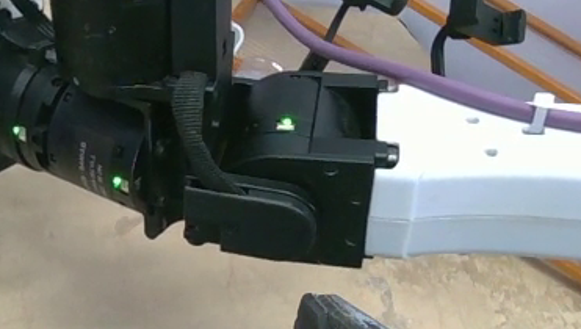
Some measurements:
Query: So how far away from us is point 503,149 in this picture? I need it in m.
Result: That's 0.273 m.
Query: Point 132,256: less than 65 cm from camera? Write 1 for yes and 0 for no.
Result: 1
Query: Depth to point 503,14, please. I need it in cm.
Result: The depth is 44.4 cm.
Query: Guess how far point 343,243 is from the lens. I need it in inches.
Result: It's about 11.0 in away.
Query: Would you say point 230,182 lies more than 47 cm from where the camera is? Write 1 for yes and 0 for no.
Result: 0
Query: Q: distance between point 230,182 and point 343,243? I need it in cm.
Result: It's about 5.3 cm.
